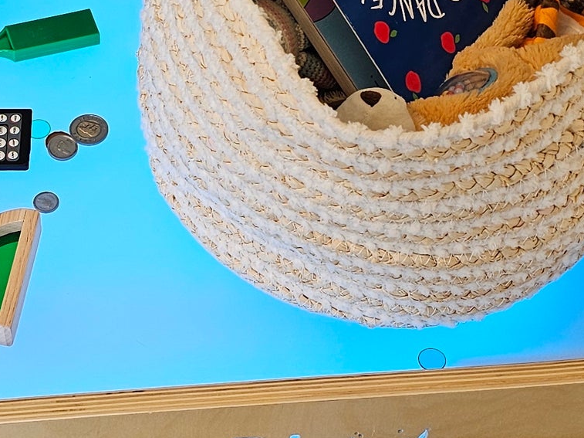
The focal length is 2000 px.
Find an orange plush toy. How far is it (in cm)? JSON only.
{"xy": [505, 53], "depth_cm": 126.5}
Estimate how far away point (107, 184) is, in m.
1.307
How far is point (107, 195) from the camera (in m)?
1.301
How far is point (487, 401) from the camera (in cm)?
122.5
